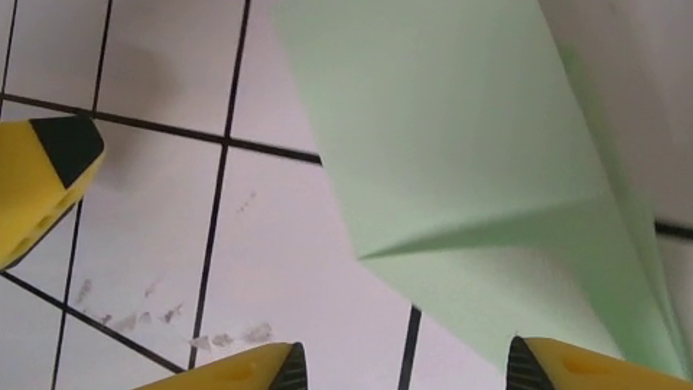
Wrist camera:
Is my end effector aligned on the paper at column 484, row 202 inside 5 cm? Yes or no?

Yes

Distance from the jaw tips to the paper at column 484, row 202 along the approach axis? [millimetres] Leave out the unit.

82

